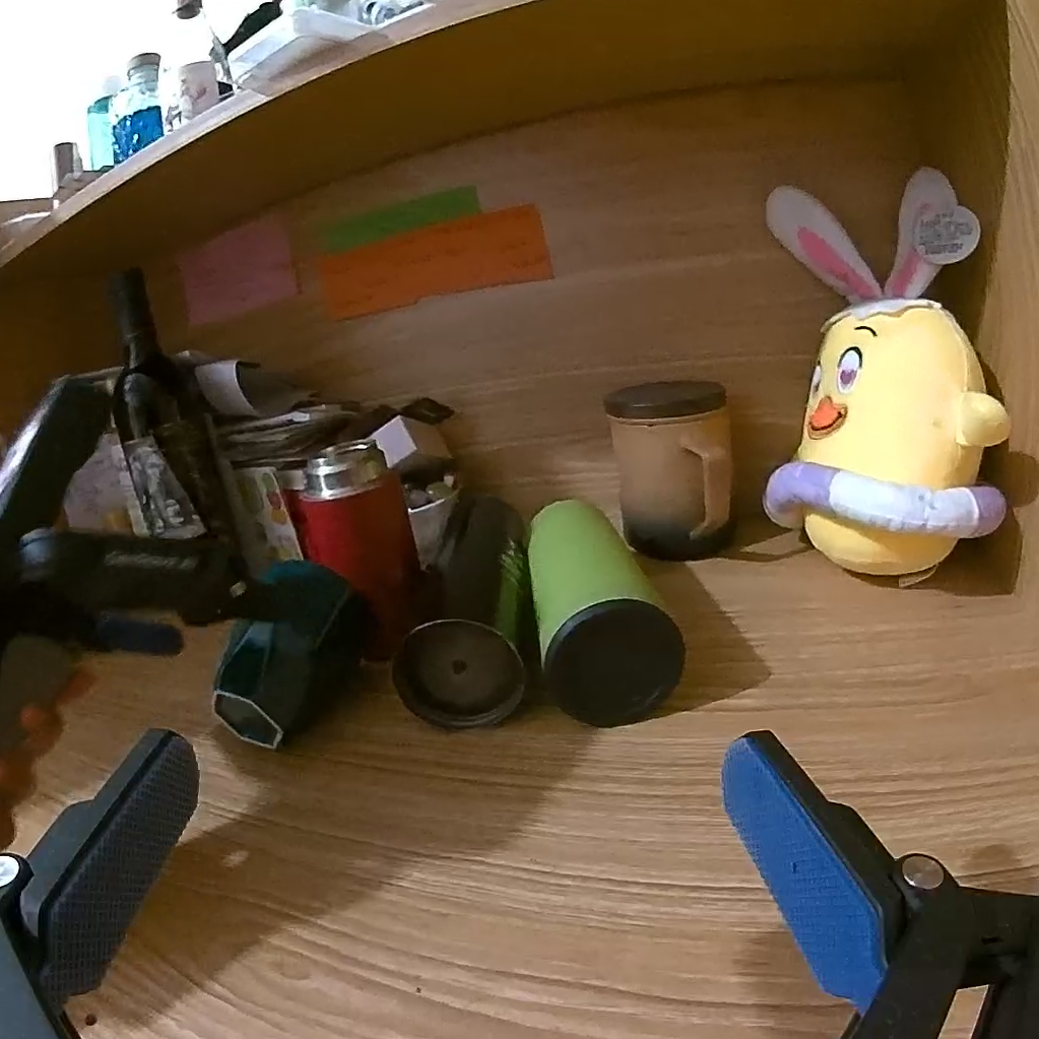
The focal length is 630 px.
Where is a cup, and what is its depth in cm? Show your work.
Pixel: (286, 651)
Opposite edges: (244, 740), (335, 573)
Apparent size = √((335 - 244)² + (740 - 573)²) = 190 px
Real size ≈ 10.3 cm
Depth = focal length · real size / apparent size = 630 · 10.3 / 190 = 34.2 cm
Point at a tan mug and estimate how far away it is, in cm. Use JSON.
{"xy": [672, 473], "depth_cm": 40.4}
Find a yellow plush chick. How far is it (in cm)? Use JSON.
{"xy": [891, 448], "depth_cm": 28.7}
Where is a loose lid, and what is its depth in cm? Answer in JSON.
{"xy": [459, 671], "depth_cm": 30.8}
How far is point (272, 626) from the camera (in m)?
0.316
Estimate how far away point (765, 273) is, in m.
0.402
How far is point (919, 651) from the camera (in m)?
0.272
